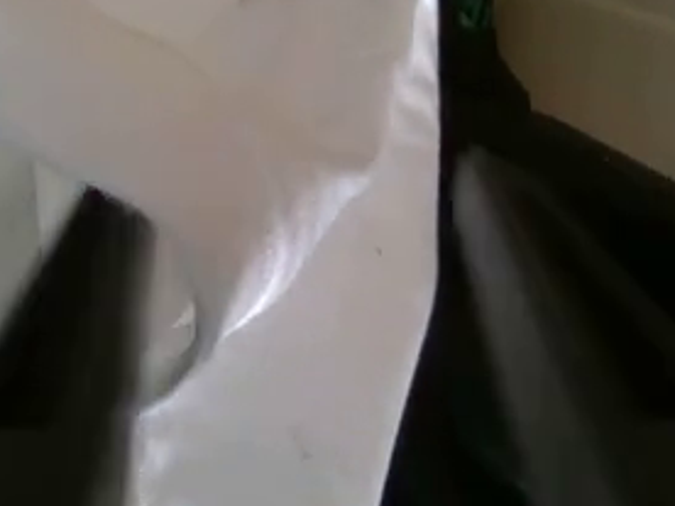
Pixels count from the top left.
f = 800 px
For point (478, 25) versus point (436, 421), the deeper object is point (478, 25).
Of point (593, 111) and point (536, 140), the one farther from the camera is point (593, 111).
Going straight from point (627, 20) to point (593, 111) covers five centimetres.
Point (627, 20) appears at a camera distance of forty-two centimetres.
The scene depth at point (492, 72) is forty-three centimetres.
Going straight from point (478, 25) to point (480, 67) covers three centimetres.
The camera is separated from point (480, 67) by forty-two centimetres.
